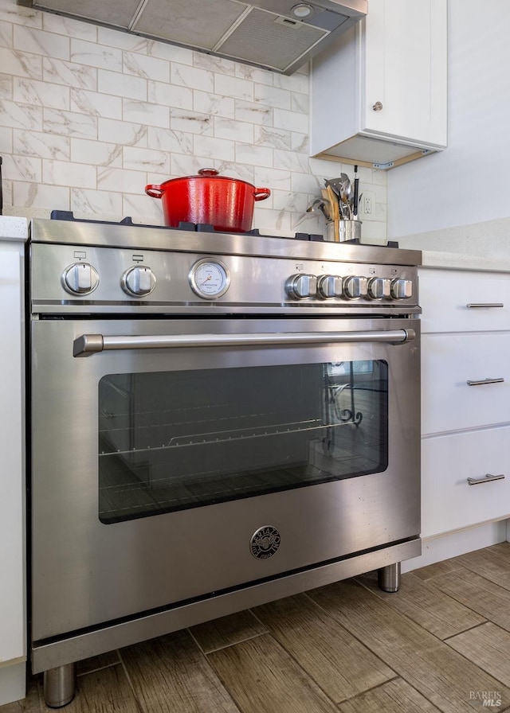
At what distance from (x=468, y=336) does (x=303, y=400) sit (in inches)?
25.1

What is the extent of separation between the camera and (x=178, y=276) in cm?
106

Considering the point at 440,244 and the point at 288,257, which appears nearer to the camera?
the point at 288,257

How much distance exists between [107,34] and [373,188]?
1.19m

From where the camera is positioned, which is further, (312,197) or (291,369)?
(312,197)

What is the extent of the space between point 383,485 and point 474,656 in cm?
42

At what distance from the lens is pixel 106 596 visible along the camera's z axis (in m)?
1.01

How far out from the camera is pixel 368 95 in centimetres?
186

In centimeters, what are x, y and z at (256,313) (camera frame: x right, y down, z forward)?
(0, -10, 116)

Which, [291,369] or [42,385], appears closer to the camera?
[42,385]

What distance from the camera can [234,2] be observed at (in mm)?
1576

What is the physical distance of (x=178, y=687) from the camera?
1073 millimetres

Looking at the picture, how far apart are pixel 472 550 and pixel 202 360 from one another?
122 cm

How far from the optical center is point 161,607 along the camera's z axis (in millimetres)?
1086

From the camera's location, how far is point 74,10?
1.59 m

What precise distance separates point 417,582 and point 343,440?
1.85 feet

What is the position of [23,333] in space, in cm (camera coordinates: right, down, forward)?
(-43, -4, 96)

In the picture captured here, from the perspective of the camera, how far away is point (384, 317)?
138 cm

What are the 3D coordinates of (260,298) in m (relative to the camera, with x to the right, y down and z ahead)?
(0.01, -0.13, 1.16)

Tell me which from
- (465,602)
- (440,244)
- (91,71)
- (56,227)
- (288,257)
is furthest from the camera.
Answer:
(440,244)

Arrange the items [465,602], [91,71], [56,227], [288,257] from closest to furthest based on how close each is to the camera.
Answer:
[56,227] → [288,257] → [465,602] → [91,71]

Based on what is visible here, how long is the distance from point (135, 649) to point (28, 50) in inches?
66.9

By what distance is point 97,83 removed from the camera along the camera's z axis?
66.5 inches
